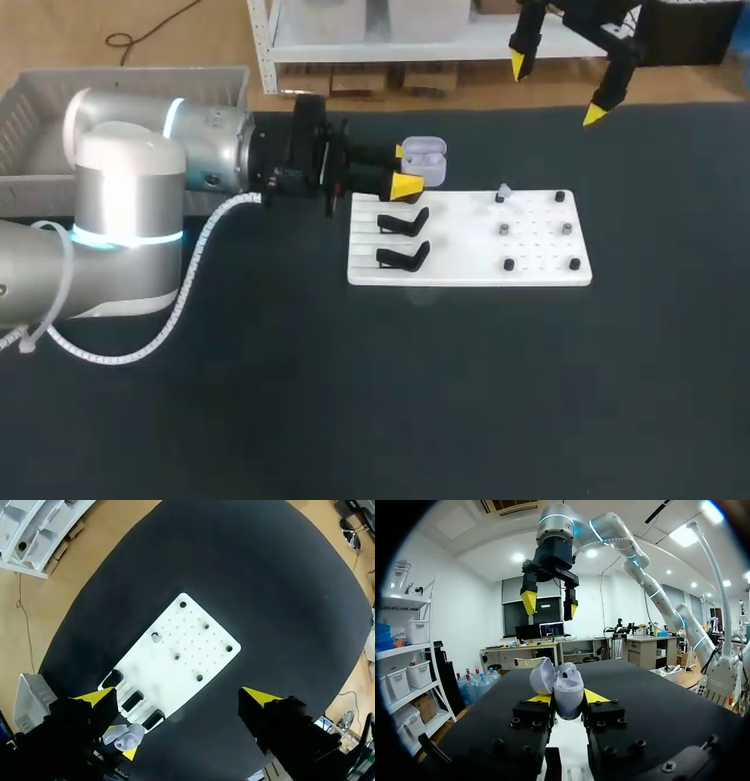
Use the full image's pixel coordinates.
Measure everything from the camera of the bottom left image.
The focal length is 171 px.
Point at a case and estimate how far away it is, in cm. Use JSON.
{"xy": [124, 740], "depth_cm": 18.2}
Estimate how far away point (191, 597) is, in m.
0.326
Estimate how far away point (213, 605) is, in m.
0.322
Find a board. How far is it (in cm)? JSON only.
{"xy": [180, 648], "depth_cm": 32.4}
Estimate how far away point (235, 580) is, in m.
0.315
